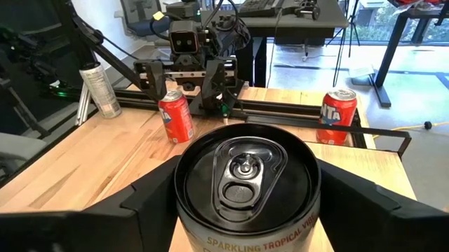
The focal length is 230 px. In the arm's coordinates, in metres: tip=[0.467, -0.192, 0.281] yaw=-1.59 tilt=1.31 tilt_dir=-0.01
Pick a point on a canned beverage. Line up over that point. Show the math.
Canned beverage: at (247, 183)
Spot straight below the gripper: (250, 164)
Error right in the picture ≈ -0.003 m
Error up in the picture ≈ -0.021 m
Picture right, in the arm's axes = (cos(yaw), sin(yaw)) = (cos(-1.59), sin(-1.59)) = (-0.019, -1.000)
Picture up, in the arm's axes = (-sin(yaw), cos(yaw)) = (1.000, -0.019)
Move = error right × picture right + error up × picture up = -0.003 × (-0.019, -1.000) + (-0.021) × (1.000, -0.019) = (-0.021, 0.003) m
Goal = tip + move = (0.467, -0.192) + (-0.021, 0.003) = (0.446, -0.189) m
Length of the move = √((-0.021)² + 0.003²) = 0.021 m
Lined up before moving (within 0.02 m)? 0.021 ≥ 0.02, so no
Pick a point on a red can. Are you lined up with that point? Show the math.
Red can: at (173, 104)
Spot straight below the gripper: (250, 164)
Error right in the picture ≈ -0.136 m
Error up in the picture ≈ 0.346 m
Picture right, in the arm's axes = (cos(yaw), sin(yaw)) = (cos(-1.59), sin(-1.59)) = (-0.019, -1.000)
Picture up, in the arm's axes = (-sin(yaw), cos(yaw)) = (1.000, -0.019)
Move = error right × picture right + error up × picture up = -0.136 × (-0.019, -1.000) + 0.346 × (1.000, -0.019) = (0.349, 0.129) m
Goal = tip + move = (0.467, -0.192) + (0.349, 0.129) = (0.816, -0.063) m
Length of the move = √(0.349² + 0.129²) = 0.372 m
Lined up (within 0.02 m)? 0.372 ≥ 0.02, so no
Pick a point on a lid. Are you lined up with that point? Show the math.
Lid: at (344, 94)
Spot straight below the gripper: (250, 164)
Error right in the picture ≈ 0.217 m
Error up in the picture ≈ 0.330 m
Picture right, in the arm's axes = (cos(yaw), sin(yaw)) = (cos(-1.59), sin(-1.59)) = (-0.019, -1.000)
Picture up, in the arm's axes = (-sin(yaw), cos(yaw)) = (1.000, -0.019)
Move = error right × picture right + error up × picture up = 0.217 × (-0.019, -1.000) + 0.330 × (1.000, -0.019) = (0.326, -0.223) m
Goal = tip + move = (0.467, -0.192) + (0.326, -0.223) = (0.793, -0.415) m
Length of the move = √(0.326² + (-0.223)²) = 0.395 m
Lined up (within 0.02 m)? 0.395 ≥ 0.02, so no
